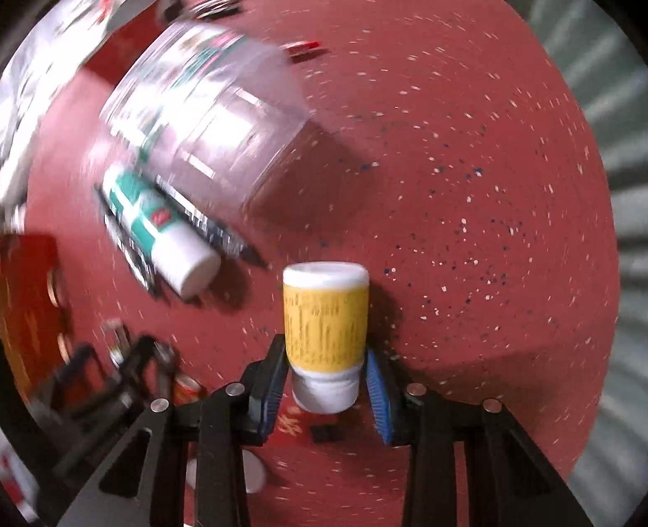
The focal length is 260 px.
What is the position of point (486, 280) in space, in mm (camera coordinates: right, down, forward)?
(97, 9, 130)

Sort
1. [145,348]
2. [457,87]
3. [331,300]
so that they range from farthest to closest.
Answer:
1. [145,348]
2. [457,87]
3. [331,300]

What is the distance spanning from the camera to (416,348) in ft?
0.449

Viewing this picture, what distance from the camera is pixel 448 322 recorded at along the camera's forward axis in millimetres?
134

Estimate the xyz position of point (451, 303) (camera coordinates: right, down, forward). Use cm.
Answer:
(7.4, 2.3, 13.3)

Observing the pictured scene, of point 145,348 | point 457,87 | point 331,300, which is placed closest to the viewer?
point 331,300

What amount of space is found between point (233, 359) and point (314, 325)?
0.311 feet

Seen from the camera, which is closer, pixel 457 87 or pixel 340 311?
pixel 340 311

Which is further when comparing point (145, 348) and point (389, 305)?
point (145, 348)

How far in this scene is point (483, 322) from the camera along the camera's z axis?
131mm

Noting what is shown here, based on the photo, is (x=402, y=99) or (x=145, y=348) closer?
(x=402, y=99)

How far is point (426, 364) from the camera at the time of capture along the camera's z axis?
0.136 meters

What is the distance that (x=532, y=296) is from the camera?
125mm

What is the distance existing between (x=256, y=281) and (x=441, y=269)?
0.107 metres

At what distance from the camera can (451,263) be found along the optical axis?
13.3cm

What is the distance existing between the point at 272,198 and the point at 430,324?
0.117 m

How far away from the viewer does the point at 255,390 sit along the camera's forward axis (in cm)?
7.4

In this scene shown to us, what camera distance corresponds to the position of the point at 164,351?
0.161 meters

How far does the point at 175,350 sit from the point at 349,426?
136mm

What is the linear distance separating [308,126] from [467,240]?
4.56 inches

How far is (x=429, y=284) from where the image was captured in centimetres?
13.5

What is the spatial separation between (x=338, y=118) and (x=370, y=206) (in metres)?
0.059

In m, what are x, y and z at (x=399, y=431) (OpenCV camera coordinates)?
(0.021, 0.047, 0.059)
